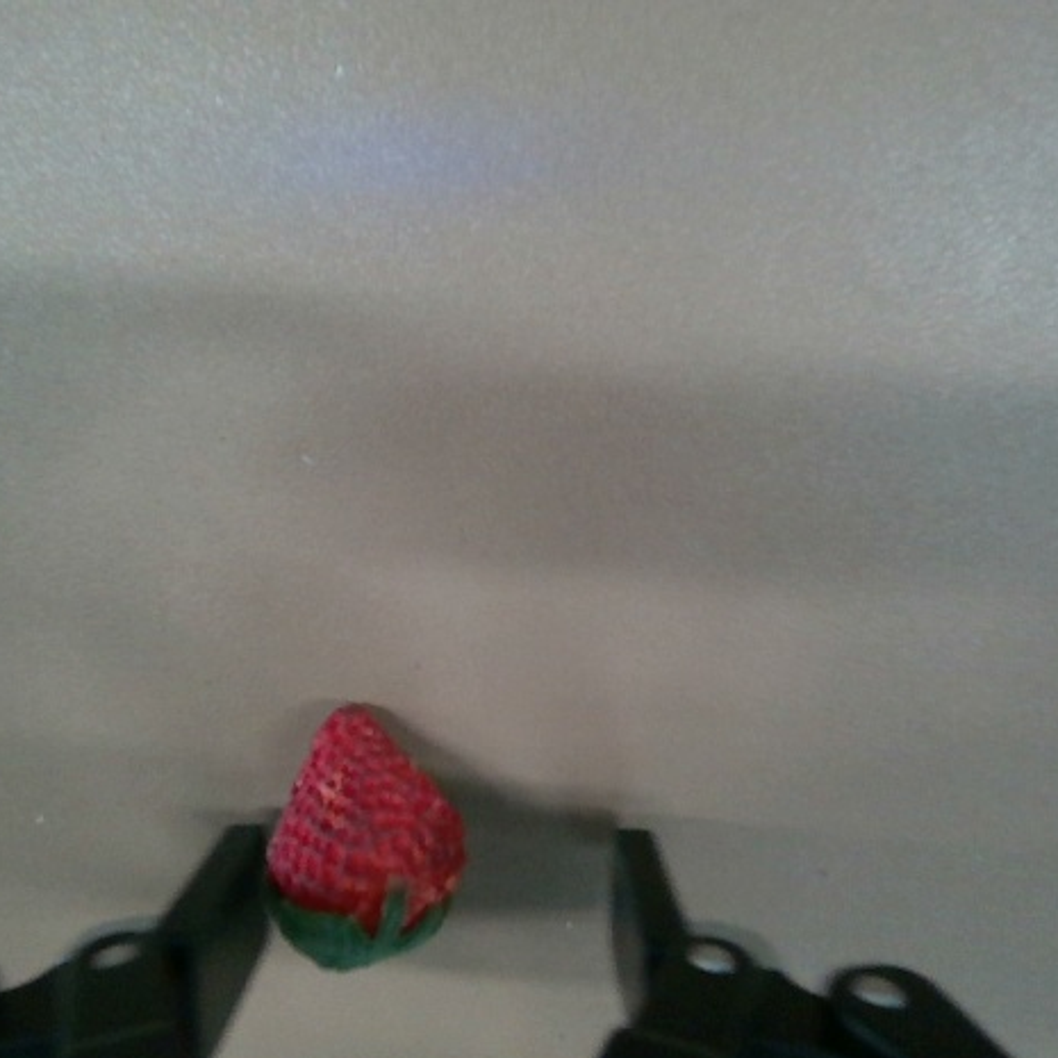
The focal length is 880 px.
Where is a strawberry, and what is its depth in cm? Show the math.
Position in the image: (365, 854)
Opposite edges: (318, 964), (409, 760)
Size in the image = sqrt((409 - 318)**2 + (964 - 760)**2) = 223 px
True size ~ 3.3 cm
Depth = focal length * true size / size in the image = 880 * 3.3 / 223 = 13.0 cm
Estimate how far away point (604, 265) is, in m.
0.130
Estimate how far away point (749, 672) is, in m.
0.148
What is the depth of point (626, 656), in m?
0.148
